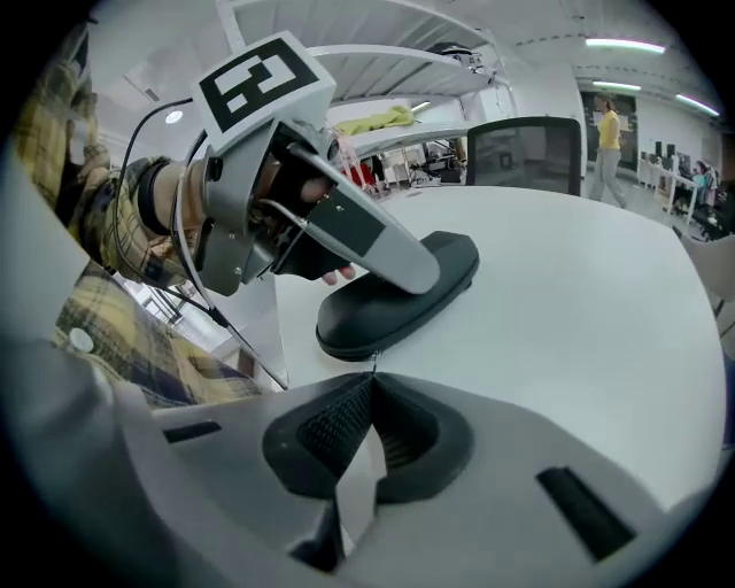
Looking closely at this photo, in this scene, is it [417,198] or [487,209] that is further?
[417,198]

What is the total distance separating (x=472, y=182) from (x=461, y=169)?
1.645ft

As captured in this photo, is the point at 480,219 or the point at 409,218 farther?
the point at 409,218

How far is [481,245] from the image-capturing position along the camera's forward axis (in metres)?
0.225

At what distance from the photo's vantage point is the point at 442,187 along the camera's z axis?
52.7 centimetres

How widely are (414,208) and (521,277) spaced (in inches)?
14.24

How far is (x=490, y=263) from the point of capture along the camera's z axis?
0.193 meters

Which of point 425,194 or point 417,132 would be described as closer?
point 425,194

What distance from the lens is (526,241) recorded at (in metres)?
0.194

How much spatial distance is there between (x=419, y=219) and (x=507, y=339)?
320 millimetres

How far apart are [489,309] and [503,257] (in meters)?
0.092

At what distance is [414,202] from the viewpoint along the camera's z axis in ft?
1.613

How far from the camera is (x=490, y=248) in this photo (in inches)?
8.36

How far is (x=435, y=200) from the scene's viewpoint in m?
0.443

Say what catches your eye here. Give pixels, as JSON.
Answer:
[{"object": "case", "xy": [397, 302]}]

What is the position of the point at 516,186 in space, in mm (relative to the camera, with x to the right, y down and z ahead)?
(576, -406, 510)

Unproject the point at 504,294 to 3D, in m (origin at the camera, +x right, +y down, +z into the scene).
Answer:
(0.137, 0.007, 0.153)

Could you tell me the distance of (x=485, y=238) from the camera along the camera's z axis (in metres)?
0.235
